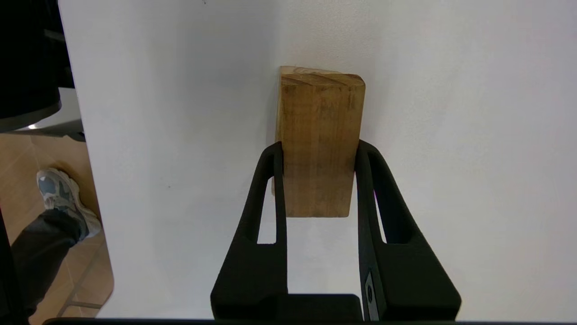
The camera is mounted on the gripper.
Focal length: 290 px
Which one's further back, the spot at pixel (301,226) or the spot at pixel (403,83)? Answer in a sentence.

The spot at pixel (301,226) sits farther back.

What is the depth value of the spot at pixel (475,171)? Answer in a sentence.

It's about 24.8 centimetres away.

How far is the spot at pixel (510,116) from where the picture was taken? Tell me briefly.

Roughly 22.8 centimetres.

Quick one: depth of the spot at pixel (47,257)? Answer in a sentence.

It's roughly 88.5 centimetres from the lens.

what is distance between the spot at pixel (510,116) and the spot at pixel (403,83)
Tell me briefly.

9.3 centimetres or so.

